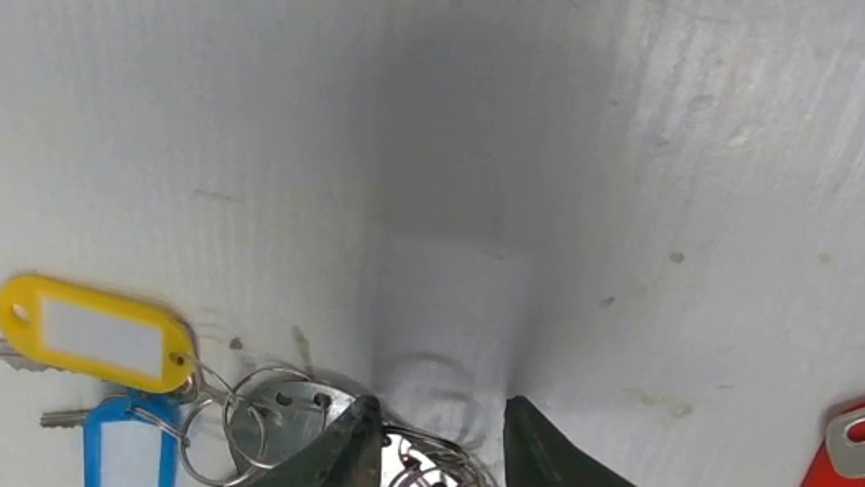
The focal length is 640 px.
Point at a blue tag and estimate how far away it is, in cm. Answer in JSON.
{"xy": [130, 456], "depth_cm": 17.1}
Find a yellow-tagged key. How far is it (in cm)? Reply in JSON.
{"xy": [115, 338], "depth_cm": 15.2}
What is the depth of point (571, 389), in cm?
15.0
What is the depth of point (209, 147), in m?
0.128
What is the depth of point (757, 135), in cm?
11.8
